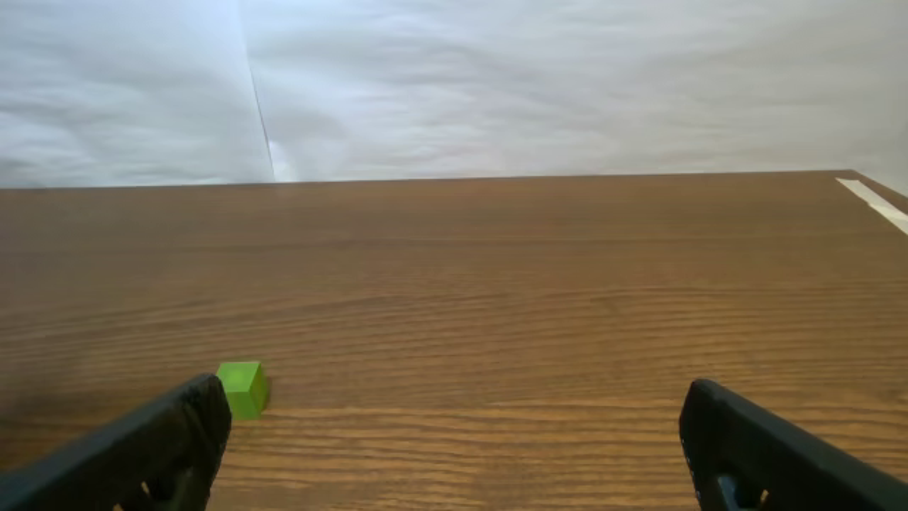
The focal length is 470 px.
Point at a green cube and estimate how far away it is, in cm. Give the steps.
Location: (241, 375)
Edge pixels: (236, 362), (256, 417)
Size in the image = sqrt((256 - 236)**2 + (417 - 362)**2) = 59 px
Physical size ~ 3.8 cm
Depth = focal length * physical size / size in the image = 470 * 3.8 / 59 = 30.3 cm
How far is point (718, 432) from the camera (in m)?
0.084
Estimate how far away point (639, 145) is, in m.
0.620
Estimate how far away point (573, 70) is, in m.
0.567
